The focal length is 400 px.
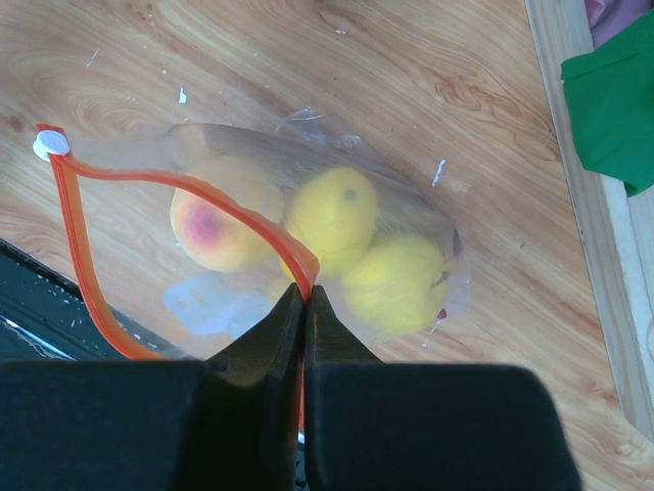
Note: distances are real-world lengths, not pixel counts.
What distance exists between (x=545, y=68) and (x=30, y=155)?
499mm

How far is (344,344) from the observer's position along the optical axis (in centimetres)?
8.9

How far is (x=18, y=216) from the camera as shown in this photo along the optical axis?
409mm

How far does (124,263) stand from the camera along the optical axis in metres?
0.410

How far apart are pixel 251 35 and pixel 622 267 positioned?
15.03 inches

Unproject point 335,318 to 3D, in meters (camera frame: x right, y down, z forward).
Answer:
(0.003, 0.021, 0.108)

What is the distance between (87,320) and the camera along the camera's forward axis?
42.4 centimetres

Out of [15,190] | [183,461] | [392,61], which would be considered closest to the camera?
[183,461]

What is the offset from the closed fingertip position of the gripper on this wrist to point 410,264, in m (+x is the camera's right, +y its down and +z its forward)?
(0.068, -0.004, 0.136)

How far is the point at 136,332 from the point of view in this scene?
0.422 meters

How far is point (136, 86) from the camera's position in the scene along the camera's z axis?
1.244ft

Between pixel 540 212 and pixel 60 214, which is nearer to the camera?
pixel 540 212

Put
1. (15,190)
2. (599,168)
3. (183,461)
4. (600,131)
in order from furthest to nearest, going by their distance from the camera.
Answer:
(15,190)
(599,168)
(600,131)
(183,461)

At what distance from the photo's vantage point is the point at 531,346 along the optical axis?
15.65 inches

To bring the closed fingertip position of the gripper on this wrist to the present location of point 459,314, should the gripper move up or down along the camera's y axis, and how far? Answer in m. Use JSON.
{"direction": "down", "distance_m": 0.052}

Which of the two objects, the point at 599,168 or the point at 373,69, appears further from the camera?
the point at 373,69

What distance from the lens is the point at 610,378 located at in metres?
0.398

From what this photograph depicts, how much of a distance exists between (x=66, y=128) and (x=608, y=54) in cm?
44.8

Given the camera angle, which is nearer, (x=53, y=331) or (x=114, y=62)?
(x=114, y=62)

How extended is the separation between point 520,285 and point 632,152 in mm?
149

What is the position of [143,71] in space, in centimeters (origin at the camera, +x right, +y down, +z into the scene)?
(-17.2, -16.4, 37.6)

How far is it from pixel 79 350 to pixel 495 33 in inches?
20.65

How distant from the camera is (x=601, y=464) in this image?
414mm

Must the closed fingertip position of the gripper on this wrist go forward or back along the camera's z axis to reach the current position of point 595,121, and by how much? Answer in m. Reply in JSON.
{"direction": "forward", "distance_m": 0.108}

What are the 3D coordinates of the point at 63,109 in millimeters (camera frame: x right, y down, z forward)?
(-256, -131, 387)

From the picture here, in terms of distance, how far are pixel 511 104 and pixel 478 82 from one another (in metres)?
0.036

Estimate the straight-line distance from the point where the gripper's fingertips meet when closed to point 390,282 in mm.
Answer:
144
